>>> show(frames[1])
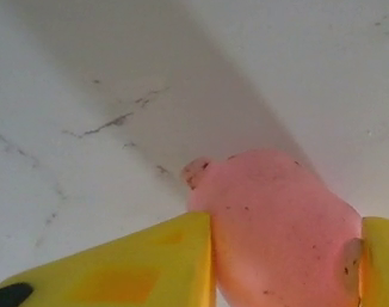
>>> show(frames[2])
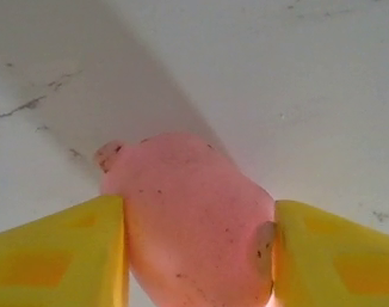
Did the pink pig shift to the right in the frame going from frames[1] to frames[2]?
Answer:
no
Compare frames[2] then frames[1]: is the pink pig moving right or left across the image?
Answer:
right
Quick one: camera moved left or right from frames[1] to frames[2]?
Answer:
right
